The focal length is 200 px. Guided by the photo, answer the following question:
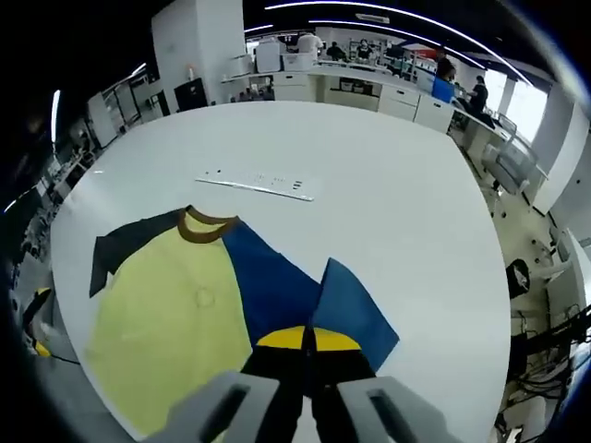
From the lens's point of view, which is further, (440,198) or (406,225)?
(440,198)

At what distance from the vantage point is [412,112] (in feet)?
4.812

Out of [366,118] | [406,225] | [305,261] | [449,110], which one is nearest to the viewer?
[305,261]

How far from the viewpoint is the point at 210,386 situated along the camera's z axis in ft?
0.154

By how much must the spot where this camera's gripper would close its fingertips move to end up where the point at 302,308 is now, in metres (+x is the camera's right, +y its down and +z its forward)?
(-0.014, 0.034, 0.104)

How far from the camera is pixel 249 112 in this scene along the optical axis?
667 mm

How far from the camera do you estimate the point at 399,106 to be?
4.868ft

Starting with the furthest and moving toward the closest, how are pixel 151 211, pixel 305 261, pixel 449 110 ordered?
pixel 449 110
pixel 151 211
pixel 305 261

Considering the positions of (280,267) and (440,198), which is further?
(440,198)

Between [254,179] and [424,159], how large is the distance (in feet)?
1.519

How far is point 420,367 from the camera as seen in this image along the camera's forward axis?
0.584 feet

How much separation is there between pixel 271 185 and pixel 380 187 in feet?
0.729

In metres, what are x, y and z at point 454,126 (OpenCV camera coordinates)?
(2.706, -1.990, 2.296)

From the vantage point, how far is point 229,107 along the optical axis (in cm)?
74.6

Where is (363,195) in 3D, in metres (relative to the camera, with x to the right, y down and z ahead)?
(0.113, -0.080, 0.355)

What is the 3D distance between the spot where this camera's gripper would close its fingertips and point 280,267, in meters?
0.144

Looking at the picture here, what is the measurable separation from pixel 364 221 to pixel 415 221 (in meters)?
0.103

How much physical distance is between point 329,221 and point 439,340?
25.5 cm

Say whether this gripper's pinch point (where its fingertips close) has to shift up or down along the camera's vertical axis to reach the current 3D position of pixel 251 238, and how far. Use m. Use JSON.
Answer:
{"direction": "up", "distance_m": 0.053}

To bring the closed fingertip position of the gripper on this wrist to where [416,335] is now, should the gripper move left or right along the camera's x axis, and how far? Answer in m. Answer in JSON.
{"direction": "right", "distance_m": 0.139}

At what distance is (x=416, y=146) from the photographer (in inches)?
19.41

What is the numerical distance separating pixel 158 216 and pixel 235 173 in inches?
7.86

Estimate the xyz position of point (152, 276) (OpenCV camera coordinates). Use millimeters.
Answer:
(-256, 66, 252)

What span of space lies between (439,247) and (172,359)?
1.491ft

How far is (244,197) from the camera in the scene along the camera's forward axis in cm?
35.7

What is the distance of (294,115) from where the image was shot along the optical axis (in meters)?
0.609

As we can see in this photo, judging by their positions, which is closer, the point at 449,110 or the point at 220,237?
the point at 220,237
